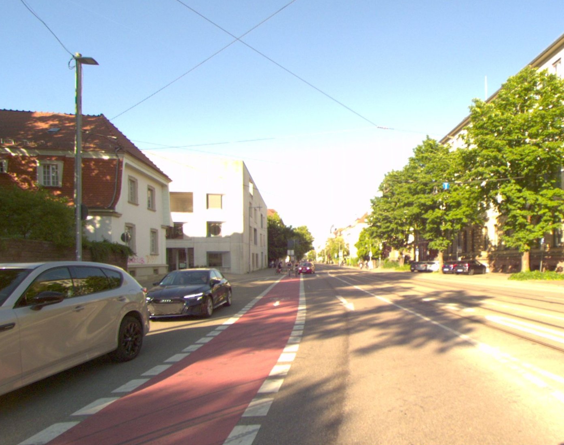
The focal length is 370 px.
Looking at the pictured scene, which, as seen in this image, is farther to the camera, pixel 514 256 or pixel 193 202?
pixel 193 202

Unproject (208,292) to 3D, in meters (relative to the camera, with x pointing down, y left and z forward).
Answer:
(2.09, 2.01, 11.46)

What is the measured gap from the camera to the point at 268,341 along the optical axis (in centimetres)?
805

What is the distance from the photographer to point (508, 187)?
22.0 metres

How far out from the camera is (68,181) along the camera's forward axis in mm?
24802

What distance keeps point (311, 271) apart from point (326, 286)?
22.0m

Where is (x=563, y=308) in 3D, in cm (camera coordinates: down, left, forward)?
(270, -907, 994)

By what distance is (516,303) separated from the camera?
37.9ft

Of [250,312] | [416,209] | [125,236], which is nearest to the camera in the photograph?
[250,312]

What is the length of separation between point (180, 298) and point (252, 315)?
2.38m

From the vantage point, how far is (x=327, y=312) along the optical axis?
38.2 feet

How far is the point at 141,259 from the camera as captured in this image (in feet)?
91.8

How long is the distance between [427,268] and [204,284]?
35.7 metres

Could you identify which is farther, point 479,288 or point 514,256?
point 514,256

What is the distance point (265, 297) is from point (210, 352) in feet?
32.6

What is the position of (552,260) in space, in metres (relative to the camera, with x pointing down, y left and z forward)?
(2.98, -22.72, 26.48)

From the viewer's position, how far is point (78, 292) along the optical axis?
6041 mm

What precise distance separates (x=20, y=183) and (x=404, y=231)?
44.1 meters

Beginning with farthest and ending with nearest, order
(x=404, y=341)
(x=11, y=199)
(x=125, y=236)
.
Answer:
1. (x=125, y=236)
2. (x=11, y=199)
3. (x=404, y=341)

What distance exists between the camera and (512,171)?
867 inches

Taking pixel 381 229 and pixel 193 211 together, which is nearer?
pixel 193 211

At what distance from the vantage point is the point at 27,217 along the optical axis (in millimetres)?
17075

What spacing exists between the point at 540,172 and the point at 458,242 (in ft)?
79.3
